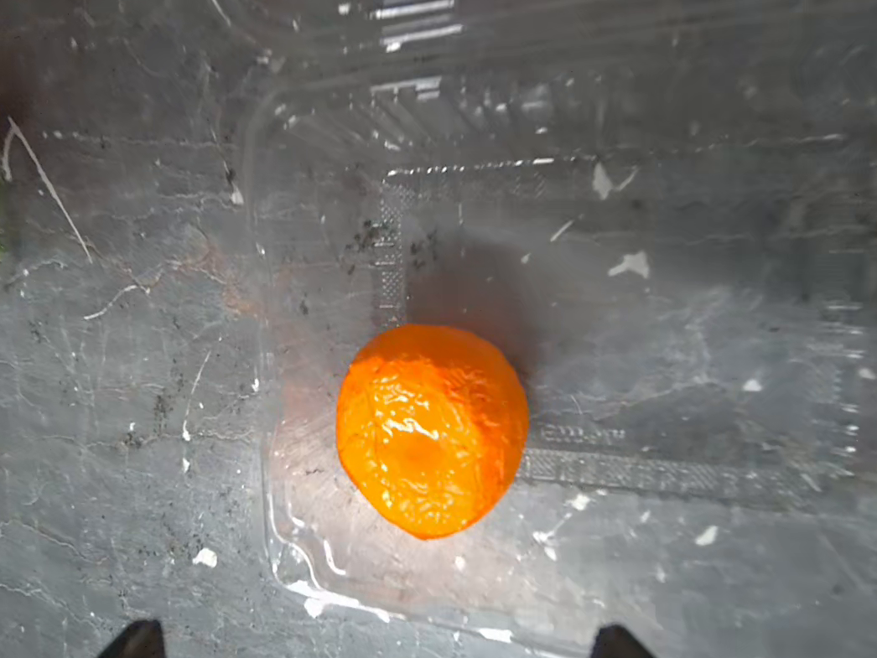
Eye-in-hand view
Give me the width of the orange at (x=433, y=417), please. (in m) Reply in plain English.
0.055 m or so.

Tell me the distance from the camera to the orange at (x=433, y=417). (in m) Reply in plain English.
Around 0.151 m.

